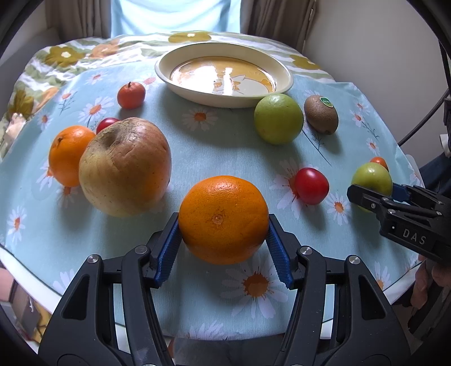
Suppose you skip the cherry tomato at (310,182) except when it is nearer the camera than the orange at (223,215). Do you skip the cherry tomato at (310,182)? yes
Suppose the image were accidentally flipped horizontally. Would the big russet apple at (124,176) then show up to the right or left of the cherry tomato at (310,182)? right
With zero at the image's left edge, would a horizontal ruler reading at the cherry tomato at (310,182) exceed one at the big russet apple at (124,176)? yes
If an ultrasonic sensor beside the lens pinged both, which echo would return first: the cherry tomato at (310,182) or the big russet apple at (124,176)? the big russet apple
